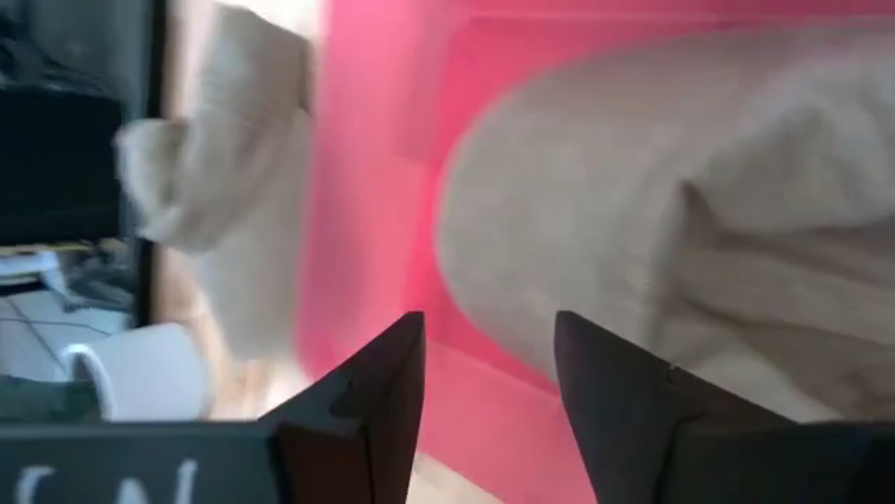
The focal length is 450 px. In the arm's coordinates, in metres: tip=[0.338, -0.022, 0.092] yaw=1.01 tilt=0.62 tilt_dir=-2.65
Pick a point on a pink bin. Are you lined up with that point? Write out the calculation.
Pink bin: pixel (424, 56)
Going straight down, the gripper lands at: (601, 286)
Gap right in the image: about -0.087 m
Gap up in the image: about 0.113 m
Image right, in the arm's axes = (cos(yaw), sin(yaw)) = (cos(1.01), sin(1.01)) = (0.532, 0.847)
Image up, in the arm's axes = (-sin(yaw), cos(yaw)) = (-0.847, 0.532)
Move = gap right * image right + gap up * image up = -0.087 * (0.532, 0.847) + 0.113 * (-0.847, 0.532) = (-0.142, -0.014) m
Target = tip + move = (0.338, -0.022) + (-0.142, -0.014) = (0.196, -0.036) m
Distance to move = sqrt((-0.142)^2 + (-0.014)^2) = 0.143 m
Lined up (within 0.02 m)? 0.143 >= 0.02, so no
